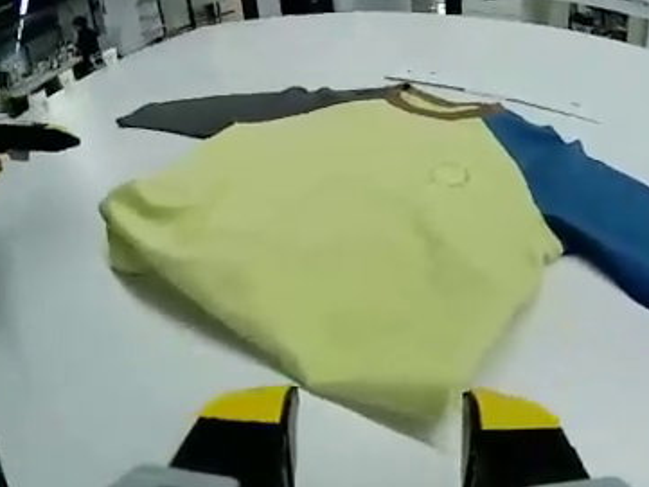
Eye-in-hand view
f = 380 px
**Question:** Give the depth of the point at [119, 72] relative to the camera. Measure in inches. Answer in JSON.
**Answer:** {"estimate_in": 41.6}

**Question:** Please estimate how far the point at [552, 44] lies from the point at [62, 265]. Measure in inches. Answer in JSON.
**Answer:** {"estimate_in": 33.5}

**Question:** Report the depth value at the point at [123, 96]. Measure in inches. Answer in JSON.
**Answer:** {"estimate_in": 28.6}

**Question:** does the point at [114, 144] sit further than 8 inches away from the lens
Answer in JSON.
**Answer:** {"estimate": true}

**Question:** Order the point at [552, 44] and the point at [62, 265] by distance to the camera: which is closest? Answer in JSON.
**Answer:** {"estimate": "point at [62, 265]"}

